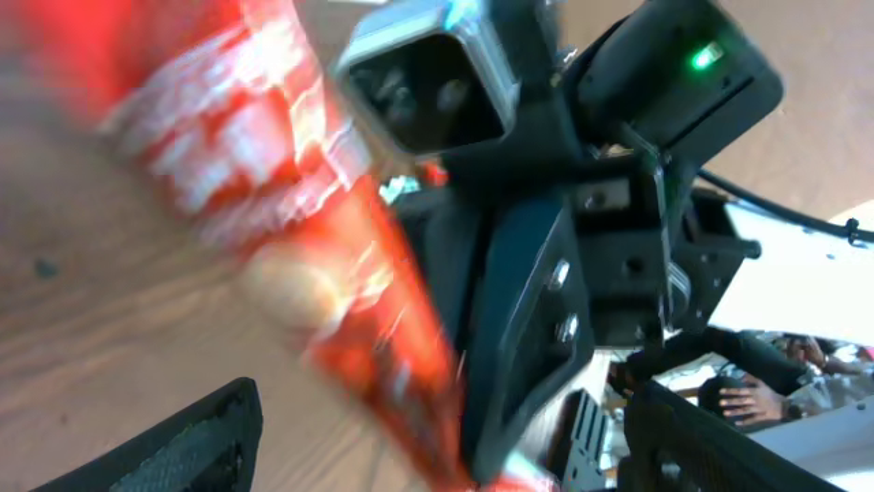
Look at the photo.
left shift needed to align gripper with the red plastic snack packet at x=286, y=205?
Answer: yep
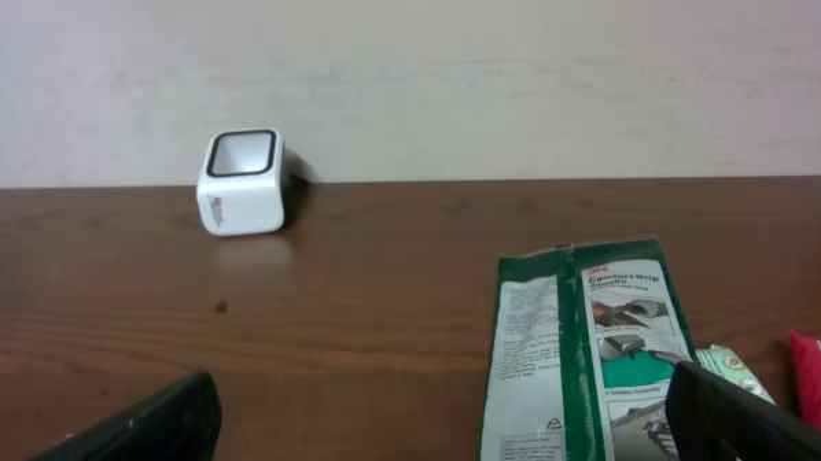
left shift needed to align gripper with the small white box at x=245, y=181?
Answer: yep
